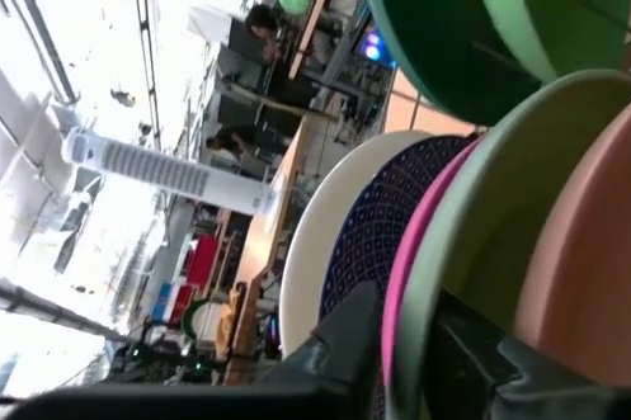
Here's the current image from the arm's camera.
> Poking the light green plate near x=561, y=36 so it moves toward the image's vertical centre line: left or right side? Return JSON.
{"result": "right"}
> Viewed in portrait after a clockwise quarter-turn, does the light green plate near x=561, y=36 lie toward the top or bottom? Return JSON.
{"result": "bottom"}
